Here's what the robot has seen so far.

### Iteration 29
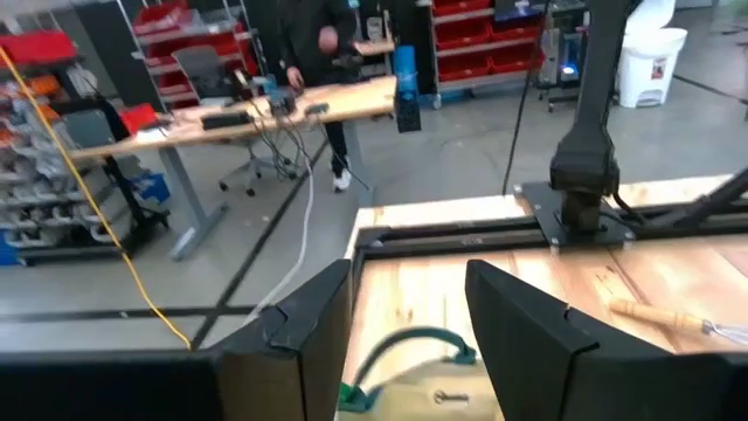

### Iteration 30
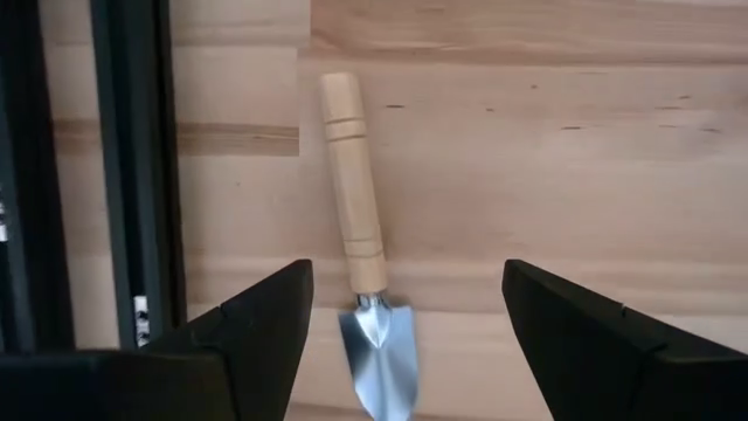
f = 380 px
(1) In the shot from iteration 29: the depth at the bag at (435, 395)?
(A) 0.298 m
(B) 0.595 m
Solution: A
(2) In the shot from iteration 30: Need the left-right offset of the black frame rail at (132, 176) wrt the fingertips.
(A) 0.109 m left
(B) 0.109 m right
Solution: A
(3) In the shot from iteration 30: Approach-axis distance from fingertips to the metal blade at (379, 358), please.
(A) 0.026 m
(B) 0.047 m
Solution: B
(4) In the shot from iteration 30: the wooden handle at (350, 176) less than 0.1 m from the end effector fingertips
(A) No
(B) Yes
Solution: B
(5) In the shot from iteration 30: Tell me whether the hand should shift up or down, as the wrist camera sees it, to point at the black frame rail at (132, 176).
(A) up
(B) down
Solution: A
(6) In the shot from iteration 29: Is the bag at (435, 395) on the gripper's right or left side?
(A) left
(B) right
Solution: B
